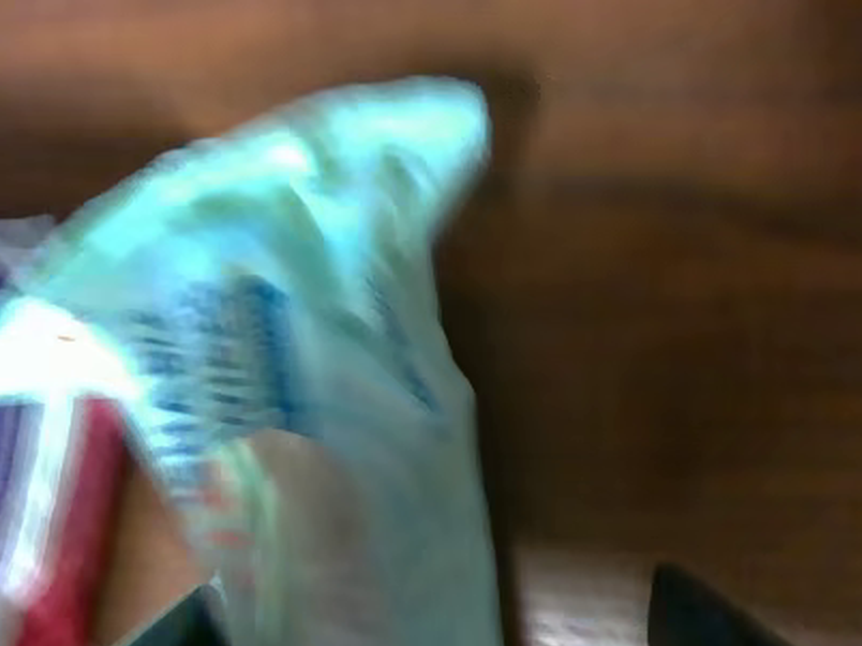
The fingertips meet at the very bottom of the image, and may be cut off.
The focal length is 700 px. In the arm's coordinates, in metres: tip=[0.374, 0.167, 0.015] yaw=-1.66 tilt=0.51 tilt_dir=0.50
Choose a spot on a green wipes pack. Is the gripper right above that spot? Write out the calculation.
Green wipes pack: at (224, 303)
Spot straight below the gripper: (418, 639)
Gap right in the picture ≈ -0.017 m
Gap up in the picture ≈ 0.044 m
Picture right, in the arm's axes = (cos(yaw), sin(yaw)) = (cos(-1.66), sin(-1.66)) = (-0.089, -0.996)
Picture up, in the arm's axes = (-sin(yaw), cos(yaw)) = (0.996, -0.089)
Move = gap right · picture right + gap up · picture up = -0.017 · (-0.089, -0.996) + 0.044 · (0.996, -0.089) = (0.045, 0.013) m
New position = tip + move = (0.374, 0.167) + (0.045, 0.013) = (0.419, 0.180) m
Length of the move = √(0.045² + 0.013²) = 0.047 m
Lined up (within 0.02 m)? 0.047 ≥ 0.02, so no
